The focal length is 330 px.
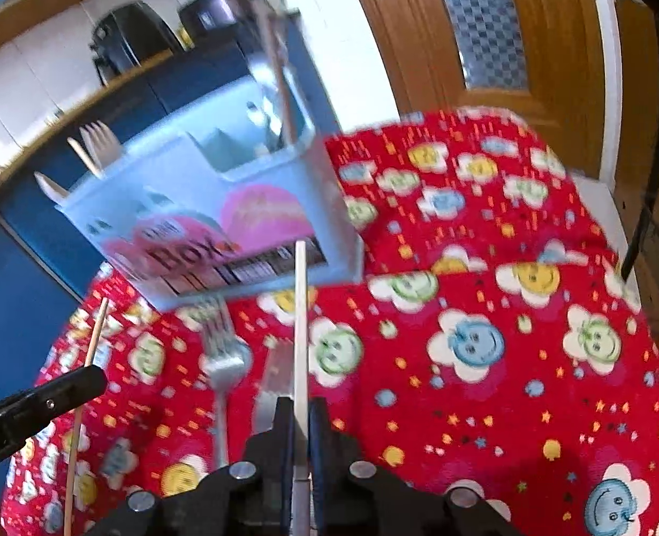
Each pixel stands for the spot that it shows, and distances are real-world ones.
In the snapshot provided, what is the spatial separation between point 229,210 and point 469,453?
0.562 ft

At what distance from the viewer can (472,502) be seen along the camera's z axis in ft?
0.192

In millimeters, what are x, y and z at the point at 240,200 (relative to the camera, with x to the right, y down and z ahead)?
(-47, -37, 171)

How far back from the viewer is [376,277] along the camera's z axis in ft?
0.718

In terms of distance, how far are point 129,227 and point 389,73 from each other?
1250 millimetres

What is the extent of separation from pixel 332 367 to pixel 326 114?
4.474 ft

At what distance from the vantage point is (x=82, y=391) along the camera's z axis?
0.134 meters

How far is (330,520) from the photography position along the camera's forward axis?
0.189 feet

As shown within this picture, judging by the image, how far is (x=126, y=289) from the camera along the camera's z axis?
332mm

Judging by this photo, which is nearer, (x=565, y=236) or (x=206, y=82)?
(x=565, y=236)

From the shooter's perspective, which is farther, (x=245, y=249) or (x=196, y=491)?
(x=245, y=249)

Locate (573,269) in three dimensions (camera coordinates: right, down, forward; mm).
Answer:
(145, -6, 156)

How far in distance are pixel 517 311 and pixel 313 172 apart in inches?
5.12

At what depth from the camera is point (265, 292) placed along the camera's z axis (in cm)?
22.2

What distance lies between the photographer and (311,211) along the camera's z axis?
18.1 centimetres

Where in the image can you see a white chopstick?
(301, 316)

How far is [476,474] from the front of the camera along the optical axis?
0.108 m

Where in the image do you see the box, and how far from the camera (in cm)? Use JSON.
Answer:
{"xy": [201, 220], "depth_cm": 17.9}

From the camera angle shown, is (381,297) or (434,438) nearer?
(434,438)
